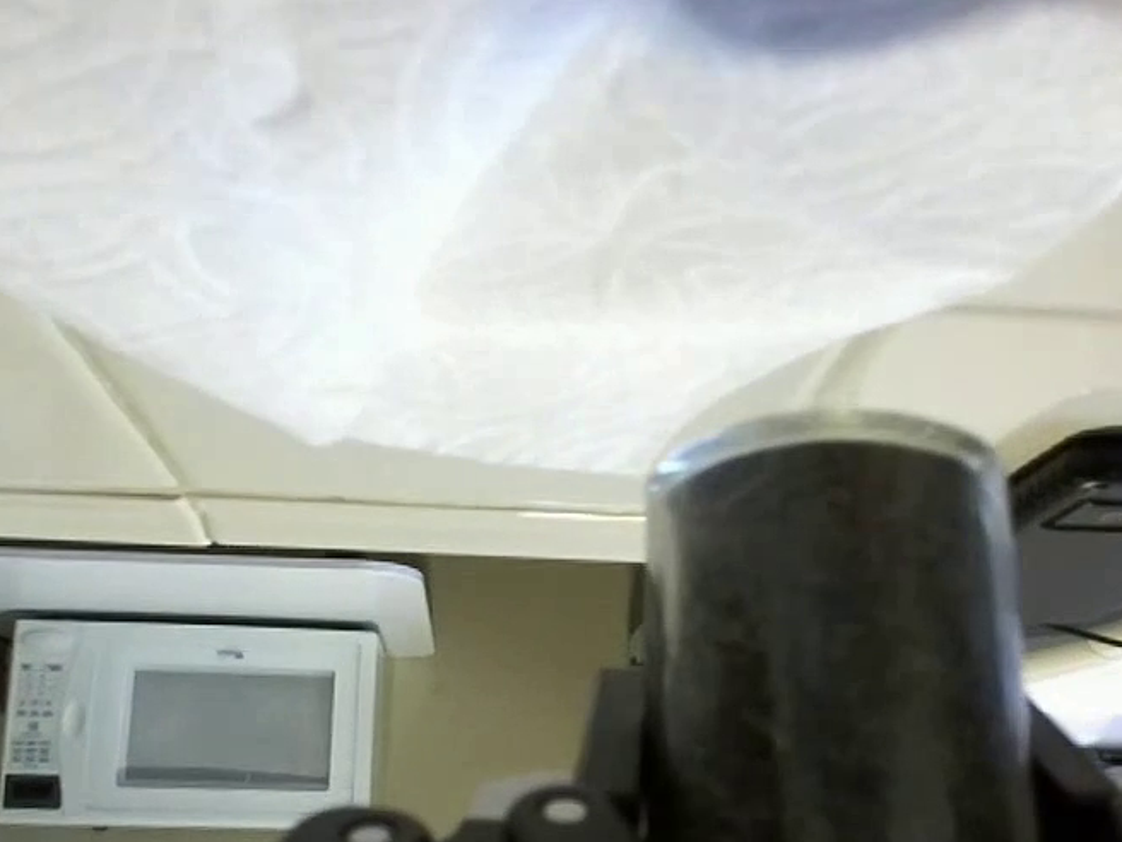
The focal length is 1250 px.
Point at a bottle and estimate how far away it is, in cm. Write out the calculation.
Position in the image: (847, 688)
Endpoints: (647, 716), (1028, 705)
Size in the image = sqrt((1028 - 647)^2 + (716 - 705)^2) = 381 px
Real size: about 4.1 cm
Depth = focal length * real size / size in the image = 1250 * 4.1 / 381 = 13.5 cm
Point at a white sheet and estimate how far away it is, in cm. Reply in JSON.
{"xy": [235, 190], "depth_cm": 17.1}
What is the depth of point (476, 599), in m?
2.064
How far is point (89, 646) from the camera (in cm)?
170.9
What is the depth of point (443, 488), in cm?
34.4
